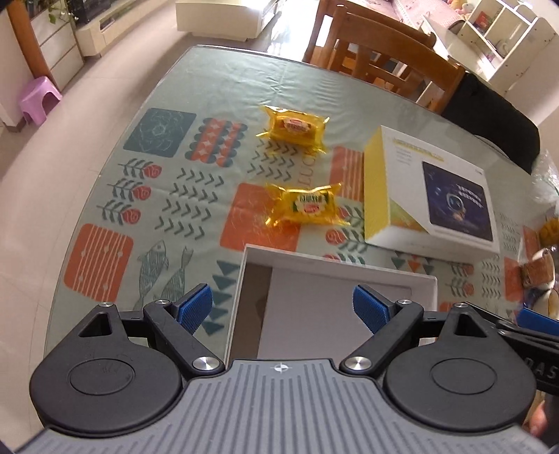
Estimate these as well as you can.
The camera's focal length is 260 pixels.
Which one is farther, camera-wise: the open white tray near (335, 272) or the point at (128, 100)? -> point at (128, 100)
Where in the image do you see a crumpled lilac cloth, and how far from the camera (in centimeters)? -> Crumpled lilac cloth not found.
